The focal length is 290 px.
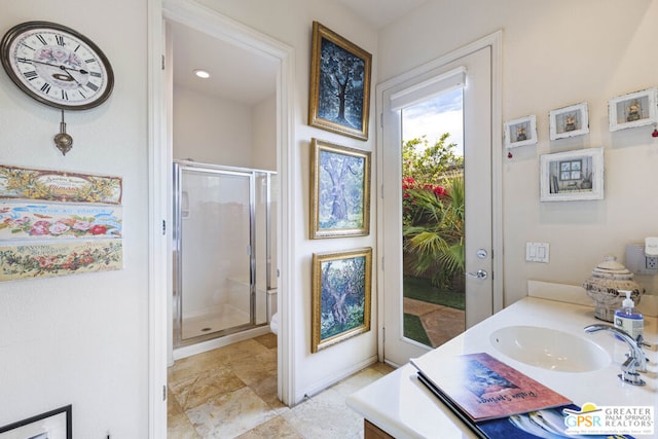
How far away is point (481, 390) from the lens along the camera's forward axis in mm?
734

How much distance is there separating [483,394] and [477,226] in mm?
1364

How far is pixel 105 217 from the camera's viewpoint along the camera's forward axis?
126cm

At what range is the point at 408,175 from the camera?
7.52 feet

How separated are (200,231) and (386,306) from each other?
237 centimetres

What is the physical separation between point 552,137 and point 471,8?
105cm

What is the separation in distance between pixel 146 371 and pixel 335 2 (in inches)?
105

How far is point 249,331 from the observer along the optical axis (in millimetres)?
3145

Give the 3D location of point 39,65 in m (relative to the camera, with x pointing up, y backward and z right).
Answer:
(0.59, -1.11, -1.12)

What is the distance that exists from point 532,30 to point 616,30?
384mm

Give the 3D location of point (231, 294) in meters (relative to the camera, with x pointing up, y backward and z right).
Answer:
(-0.95, -3.65, -1.23)

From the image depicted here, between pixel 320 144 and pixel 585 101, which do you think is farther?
pixel 320 144

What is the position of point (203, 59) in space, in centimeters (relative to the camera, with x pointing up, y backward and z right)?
(158, -282, -124)

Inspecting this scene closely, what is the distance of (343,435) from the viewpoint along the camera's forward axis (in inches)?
65.6

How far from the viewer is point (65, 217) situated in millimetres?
1166

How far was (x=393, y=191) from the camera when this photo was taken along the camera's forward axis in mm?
2373

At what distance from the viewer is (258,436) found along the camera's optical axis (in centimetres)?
167

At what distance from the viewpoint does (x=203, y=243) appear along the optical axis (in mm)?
3527

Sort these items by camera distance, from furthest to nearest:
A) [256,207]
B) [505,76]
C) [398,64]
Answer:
[256,207]
[398,64]
[505,76]

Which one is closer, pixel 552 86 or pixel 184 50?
pixel 552 86

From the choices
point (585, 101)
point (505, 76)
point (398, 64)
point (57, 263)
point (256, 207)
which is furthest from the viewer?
point (256, 207)

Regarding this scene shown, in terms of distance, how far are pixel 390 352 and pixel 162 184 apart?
2.15m

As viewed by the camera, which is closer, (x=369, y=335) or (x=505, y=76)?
(x=505, y=76)
